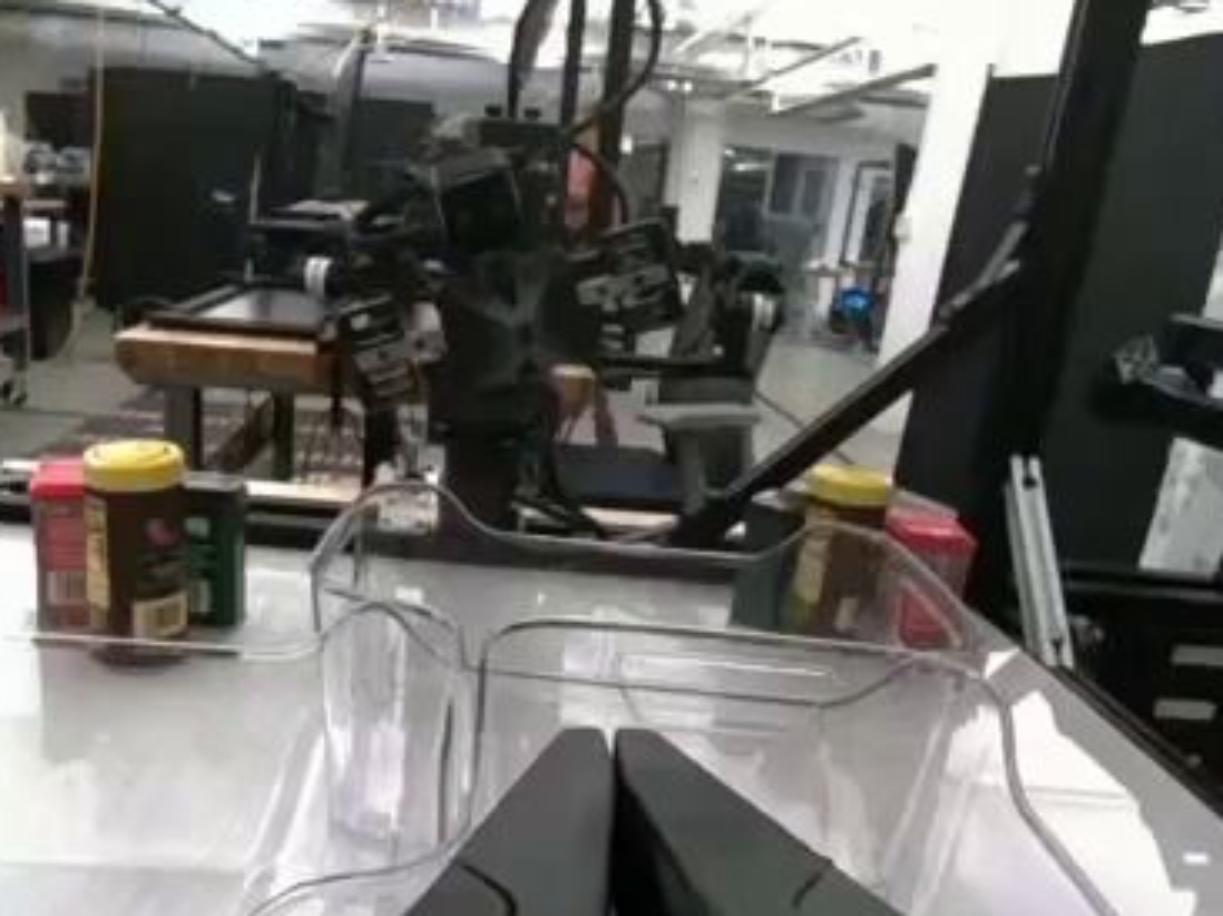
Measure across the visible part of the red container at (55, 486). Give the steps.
Real size ≈ 9.1 cm
Edges: (55, 459), (65, 629)
Size in the image = sqrt((65 - 55)^2 + (629 - 459)^2) = 170 px
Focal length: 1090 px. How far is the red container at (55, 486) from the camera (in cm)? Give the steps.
Depth = focal length * real size / size in the image = 1090 * 9.1 / 170 = 58.3 cm
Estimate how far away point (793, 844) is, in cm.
7.8
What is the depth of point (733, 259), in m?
1.675
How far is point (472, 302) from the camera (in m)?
0.553
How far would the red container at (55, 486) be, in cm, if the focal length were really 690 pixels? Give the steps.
Depth = focal length * real size / size in the image = 690 * 9.1 / 170 = 36.9 cm
